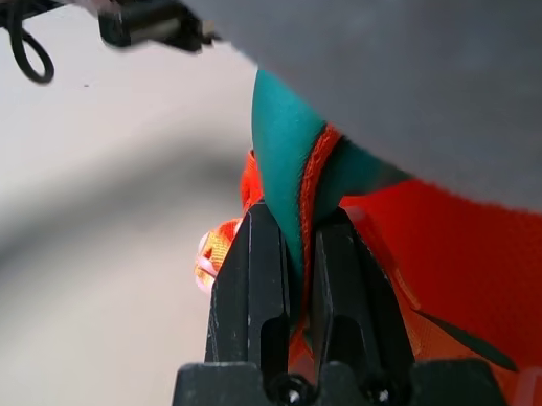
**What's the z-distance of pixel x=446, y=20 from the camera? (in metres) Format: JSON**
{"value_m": 0.050}

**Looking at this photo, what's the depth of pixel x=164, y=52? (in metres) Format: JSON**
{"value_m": 0.539}

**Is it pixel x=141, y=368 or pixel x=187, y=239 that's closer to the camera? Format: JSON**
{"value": "pixel x=141, y=368"}

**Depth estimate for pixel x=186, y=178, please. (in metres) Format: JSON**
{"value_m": 0.370}

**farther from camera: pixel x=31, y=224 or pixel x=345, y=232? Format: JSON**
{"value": "pixel x=31, y=224"}

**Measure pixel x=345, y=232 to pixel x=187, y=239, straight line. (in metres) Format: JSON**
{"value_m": 0.238}

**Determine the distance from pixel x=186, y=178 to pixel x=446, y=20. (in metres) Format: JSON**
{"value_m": 0.335}

